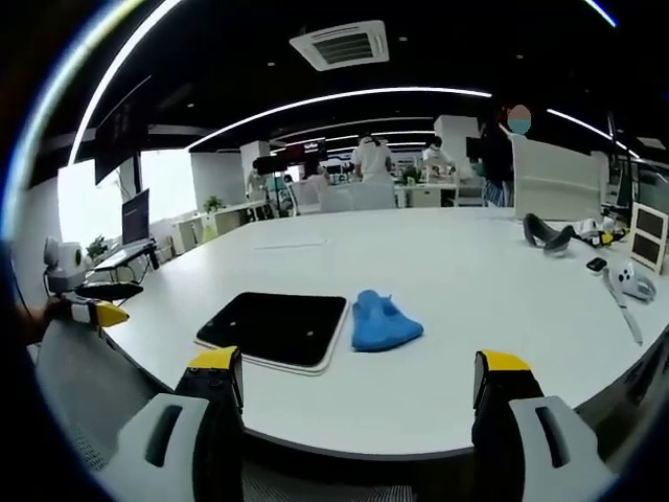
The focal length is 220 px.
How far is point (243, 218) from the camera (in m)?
4.212
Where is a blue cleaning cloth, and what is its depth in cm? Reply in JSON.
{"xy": [384, 328], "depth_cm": 25.0}
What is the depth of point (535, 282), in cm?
30.1
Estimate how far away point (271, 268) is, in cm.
55.2
